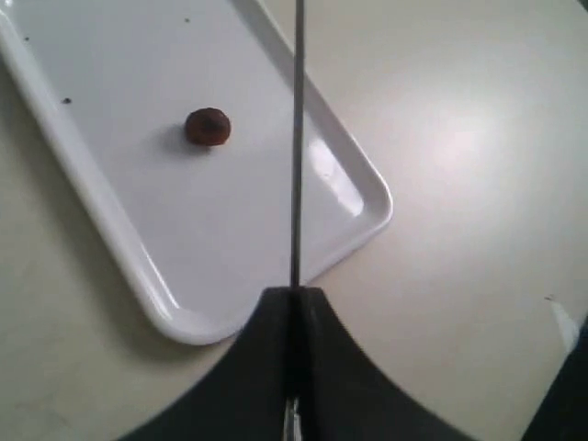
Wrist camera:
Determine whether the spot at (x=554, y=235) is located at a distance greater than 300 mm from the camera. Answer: Yes.
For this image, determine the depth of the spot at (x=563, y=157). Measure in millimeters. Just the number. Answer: 491
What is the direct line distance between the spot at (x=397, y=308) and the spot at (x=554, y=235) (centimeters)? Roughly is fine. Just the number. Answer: 21
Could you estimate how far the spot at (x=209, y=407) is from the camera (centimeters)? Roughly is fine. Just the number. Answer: 7
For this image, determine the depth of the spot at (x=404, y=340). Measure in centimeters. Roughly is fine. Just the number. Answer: 30
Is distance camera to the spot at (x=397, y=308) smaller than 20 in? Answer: Yes.
